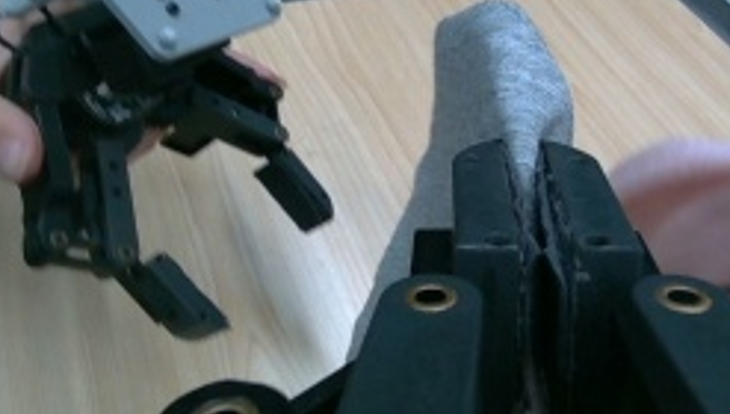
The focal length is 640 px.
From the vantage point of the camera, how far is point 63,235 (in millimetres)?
242

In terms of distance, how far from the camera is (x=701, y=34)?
1.806ft

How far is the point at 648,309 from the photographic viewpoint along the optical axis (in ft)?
0.209

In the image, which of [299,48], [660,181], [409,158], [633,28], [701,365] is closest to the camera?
[701,365]

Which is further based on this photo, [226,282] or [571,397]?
[226,282]

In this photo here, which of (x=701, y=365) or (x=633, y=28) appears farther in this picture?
(x=633, y=28)

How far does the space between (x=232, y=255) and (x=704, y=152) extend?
26.8cm

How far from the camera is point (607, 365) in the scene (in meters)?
0.074

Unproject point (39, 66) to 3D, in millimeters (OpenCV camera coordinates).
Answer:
(-114, -51, 245)

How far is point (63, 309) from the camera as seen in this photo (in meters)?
0.365

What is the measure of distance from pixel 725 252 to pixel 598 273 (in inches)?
6.41

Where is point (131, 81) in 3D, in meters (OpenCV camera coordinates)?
(-0.085, -0.047, 0.250)

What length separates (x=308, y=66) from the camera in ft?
1.613

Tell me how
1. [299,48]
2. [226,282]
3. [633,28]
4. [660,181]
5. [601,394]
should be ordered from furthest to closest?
[633,28] > [299,48] > [226,282] > [660,181] > [601,394]

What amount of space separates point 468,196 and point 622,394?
1.23 inches

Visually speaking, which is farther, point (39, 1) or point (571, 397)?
point (39, 1)

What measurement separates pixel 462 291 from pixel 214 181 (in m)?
0.365

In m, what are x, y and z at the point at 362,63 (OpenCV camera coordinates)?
(-0.001, -0.111, 0.496)

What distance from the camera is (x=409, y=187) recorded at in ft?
1.391

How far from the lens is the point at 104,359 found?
0.348 m

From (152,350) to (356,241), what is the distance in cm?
12.3

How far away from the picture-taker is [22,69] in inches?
9.69

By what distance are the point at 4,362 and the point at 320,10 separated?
0.331m
